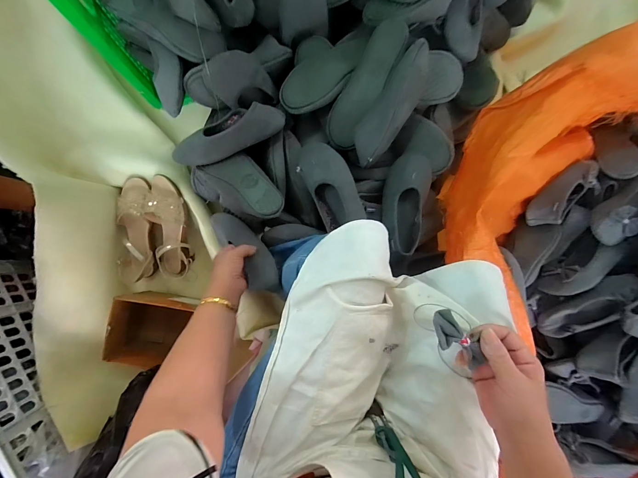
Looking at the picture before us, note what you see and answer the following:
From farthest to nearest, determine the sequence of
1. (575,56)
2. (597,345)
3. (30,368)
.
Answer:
(597,345), (30,368), (575,56)

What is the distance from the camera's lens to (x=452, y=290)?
419 millimetres

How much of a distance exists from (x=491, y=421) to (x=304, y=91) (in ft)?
2.029

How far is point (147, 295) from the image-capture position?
70.6cm

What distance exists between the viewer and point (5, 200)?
505 millimetres

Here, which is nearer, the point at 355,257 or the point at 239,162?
the point at 355,257

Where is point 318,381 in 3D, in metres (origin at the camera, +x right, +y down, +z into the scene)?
(-0.001, 0.179, 0.369)

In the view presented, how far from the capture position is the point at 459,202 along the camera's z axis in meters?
0.632

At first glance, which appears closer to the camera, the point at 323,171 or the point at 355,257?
the point at 355,257

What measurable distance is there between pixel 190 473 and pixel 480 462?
36.3 centimetres

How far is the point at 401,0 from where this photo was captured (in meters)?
0.596

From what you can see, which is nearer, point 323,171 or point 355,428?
point 355,428

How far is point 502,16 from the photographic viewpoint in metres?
0.784

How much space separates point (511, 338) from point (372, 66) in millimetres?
512

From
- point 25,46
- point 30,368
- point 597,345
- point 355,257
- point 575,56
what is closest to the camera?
point 355,257

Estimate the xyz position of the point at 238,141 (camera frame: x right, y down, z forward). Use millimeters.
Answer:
(-160, -193, 580)

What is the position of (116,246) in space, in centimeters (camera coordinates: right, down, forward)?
(-48.3, 1.7, 69.7)

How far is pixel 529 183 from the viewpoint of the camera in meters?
0.744

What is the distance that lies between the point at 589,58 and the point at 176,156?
0.819 m

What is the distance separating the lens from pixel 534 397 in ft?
1.003

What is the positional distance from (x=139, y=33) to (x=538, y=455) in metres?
0.877

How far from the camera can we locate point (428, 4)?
2.123 ft

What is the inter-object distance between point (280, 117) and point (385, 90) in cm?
21.0
